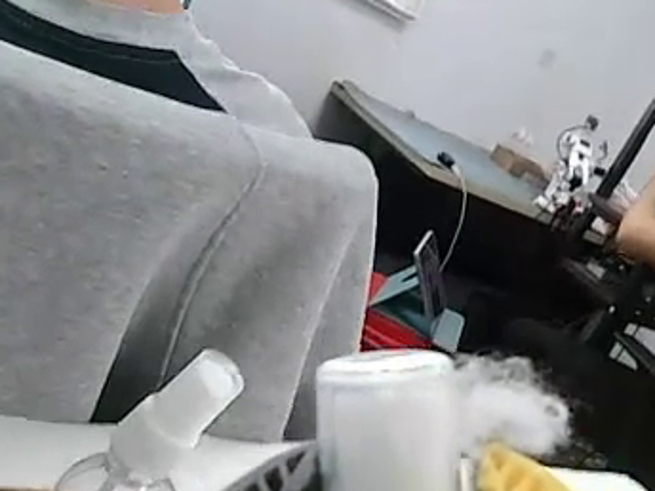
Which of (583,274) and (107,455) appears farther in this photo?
(583,274)

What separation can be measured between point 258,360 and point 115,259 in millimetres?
113

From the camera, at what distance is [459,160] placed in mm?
2160

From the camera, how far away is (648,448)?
5.495 ft

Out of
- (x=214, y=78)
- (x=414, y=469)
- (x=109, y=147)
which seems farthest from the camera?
(x=214, y=78)

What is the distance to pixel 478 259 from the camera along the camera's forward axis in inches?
79.14

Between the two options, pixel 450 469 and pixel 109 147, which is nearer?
pixel 450 469

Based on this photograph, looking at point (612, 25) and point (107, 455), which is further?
point (612, 25)

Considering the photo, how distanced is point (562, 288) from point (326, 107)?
85.6 centimetres

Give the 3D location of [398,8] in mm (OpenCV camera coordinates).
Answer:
(199, -653, 2399)

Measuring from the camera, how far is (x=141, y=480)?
292 millimetres

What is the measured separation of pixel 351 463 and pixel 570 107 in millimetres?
2779

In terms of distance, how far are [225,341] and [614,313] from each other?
1.512 metres

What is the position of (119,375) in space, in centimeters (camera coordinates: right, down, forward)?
(-11.8, 7.5, 50.6)

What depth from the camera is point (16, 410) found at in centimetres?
45.3

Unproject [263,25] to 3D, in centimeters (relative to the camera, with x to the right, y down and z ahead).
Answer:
(-16.1, -56.6, 228.4)

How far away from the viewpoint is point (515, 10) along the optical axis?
2530 millimetres

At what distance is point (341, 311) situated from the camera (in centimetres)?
55.4

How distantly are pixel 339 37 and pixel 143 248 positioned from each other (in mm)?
2026

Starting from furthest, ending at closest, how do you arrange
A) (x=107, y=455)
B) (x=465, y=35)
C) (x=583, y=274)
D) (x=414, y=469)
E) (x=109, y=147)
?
(x=465, y=35) → (x=583, y=274) → (x=109, y=147) → (x=107, y=455) → (x=414, y=469)

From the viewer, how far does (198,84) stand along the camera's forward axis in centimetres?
53.9

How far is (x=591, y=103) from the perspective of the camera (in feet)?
9.049

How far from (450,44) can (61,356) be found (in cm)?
221.4
